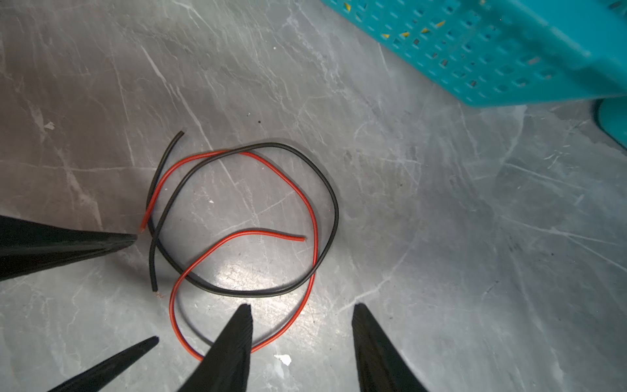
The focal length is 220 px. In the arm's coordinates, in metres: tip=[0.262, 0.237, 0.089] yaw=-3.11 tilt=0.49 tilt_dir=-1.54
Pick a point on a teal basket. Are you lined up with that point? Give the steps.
Teal basket: pixel (506, 52)
Going straight down, the gripper lands at: (308, 263)
Error right in the picture ≈ 0.096 m
Error up in the picture ≈ 0.115 m
Picture right, in the arm's axes = (cos(yaw), sin(yaw)) = (cos(-3.11), sin(-3.11)) = (-1.000, -0.032)
Picture up, in the arm's axes = (-sin(yaw), cos(yaw)) = (0.032, -1.000)
Move = error right × picture right + error up × picture up = 0.096 × (-1.000, -0.032) + 0.115 × (0.032, -1.000) = (-0.092, -0.118) m
New position = tip + move = (0.262, 0.237) + (-0.092, -0.118) = (0.170, 0.119) m
Length of the move = √((-0.092)² + (-0.118)²) = 0.150 m
Lined up (within 0.02 m)? 0.150 ≥ 0.02, so no
